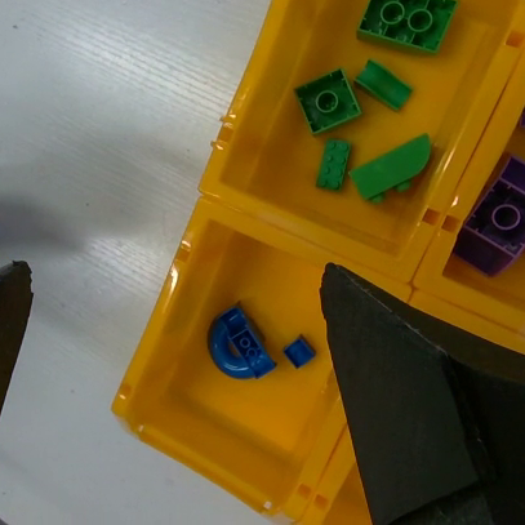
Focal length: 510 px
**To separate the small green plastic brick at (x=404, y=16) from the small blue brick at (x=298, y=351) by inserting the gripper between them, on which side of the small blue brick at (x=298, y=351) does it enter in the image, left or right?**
right

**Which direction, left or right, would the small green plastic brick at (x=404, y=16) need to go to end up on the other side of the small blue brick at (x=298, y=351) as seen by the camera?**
left

